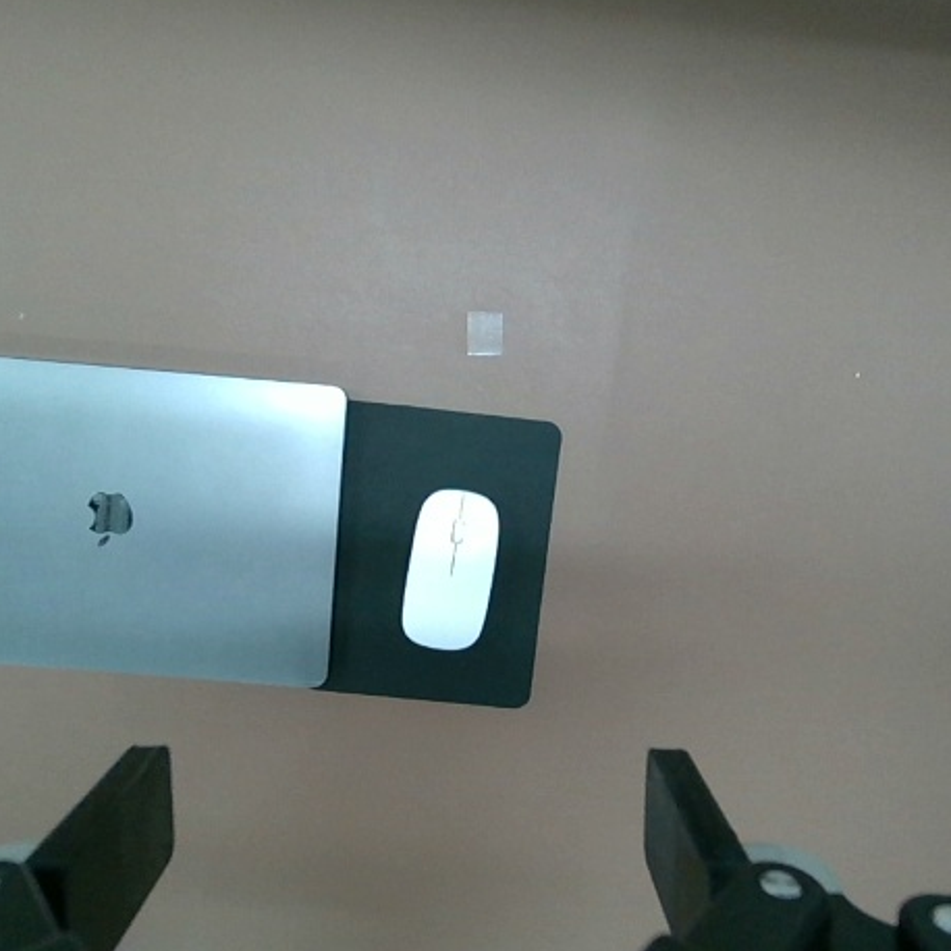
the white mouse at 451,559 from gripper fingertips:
15.7 inches
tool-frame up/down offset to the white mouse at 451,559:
down: 1.6 inches
